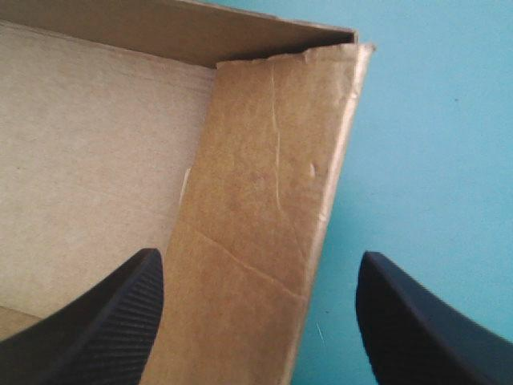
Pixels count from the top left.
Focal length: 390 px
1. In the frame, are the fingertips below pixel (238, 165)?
Yes.
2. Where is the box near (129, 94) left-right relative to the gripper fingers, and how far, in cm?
Maybe 8.1cm to the left.
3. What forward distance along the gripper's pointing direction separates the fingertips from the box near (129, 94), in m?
Approximately 0.147m.
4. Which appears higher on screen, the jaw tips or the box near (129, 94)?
In the image, the box near (129, 94) appears higher than the jaw tips.
